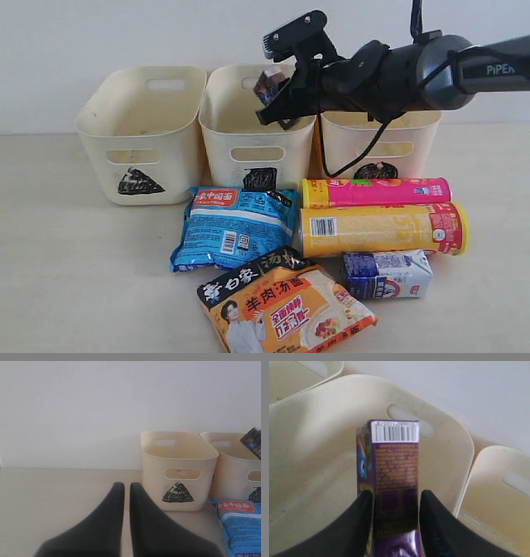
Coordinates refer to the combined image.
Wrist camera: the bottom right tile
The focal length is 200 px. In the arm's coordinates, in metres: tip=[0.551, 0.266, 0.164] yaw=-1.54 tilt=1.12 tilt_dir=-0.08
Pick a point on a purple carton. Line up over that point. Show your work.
Purple carton: at (395, 467)
Where the gripper would land: (397, 504)
Offset right in the image ≈ -0.008 m
Offset up in the image ≈ 0.006 m
Image right, in the arm's axes = (cos(yaw), sin(yaw)) = (cos(-1.54), sin(-1.54)) = (0.031, -1.000)
Image up, in the arm's axes = (-sin(yaw), cos(yaw)) = (1.000, 0.031)
Move = offset right · image right + offset up · image up = -0.008 · (0.031, -1.000) + 0.006 · (1.000, 0.031) = (0.006, 0.008) m
New position = tip + move = (0.551, 0.266) + (0.006, 0.008) = (0.557, 0.274) m
Length of the move = √(0.006² + 0.008²) = 0.010 m
Lined up to begin with (within 0.02 m)? 0.010 < 0.02, so yes
